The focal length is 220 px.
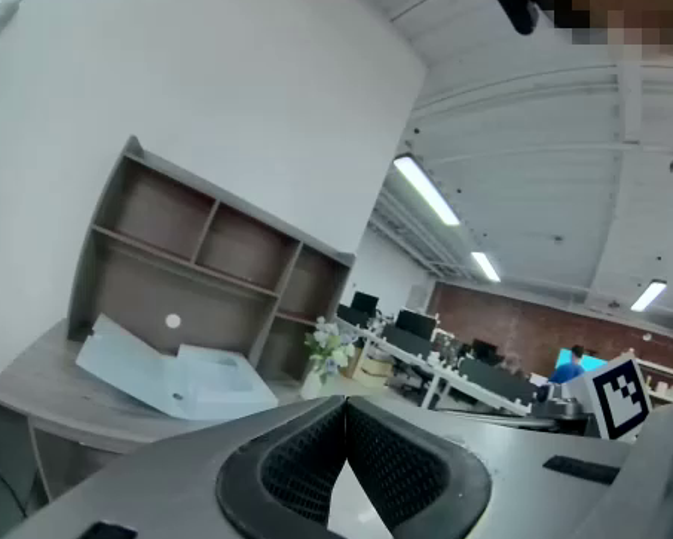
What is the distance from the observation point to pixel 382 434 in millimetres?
75

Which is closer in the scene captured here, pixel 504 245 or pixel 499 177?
pixel 499 177

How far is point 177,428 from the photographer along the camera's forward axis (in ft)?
1.254

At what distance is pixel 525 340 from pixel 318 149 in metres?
5.485

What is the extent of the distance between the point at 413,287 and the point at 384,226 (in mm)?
1769

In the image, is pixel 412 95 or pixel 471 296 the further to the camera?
pixel 471 296

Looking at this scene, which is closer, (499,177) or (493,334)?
(499,177)

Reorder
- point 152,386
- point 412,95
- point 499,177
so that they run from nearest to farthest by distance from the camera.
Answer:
point 152,386 → point 412,95 → point 499,177

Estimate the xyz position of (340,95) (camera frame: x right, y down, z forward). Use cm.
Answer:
(1.9, -85.4, 96.3)

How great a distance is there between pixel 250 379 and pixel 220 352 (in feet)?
0.625

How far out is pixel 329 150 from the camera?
97.1 cm

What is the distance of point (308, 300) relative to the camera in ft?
3.319

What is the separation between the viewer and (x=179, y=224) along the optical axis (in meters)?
0.669

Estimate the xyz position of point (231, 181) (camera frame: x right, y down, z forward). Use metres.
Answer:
(-0.383, -0.324, 0.759)

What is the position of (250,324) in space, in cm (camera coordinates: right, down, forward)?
(-34.9, 21.9, 85.7)

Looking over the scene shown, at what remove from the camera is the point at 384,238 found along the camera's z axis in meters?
4.472

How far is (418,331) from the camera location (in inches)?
111.96

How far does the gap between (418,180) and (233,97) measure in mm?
1837

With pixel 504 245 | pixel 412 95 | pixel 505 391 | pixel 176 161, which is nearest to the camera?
pixel 176 161

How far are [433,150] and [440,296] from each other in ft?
13.767

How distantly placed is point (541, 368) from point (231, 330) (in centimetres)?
563.1

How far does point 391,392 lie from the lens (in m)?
3.195

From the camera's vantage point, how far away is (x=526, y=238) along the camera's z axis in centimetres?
278.6
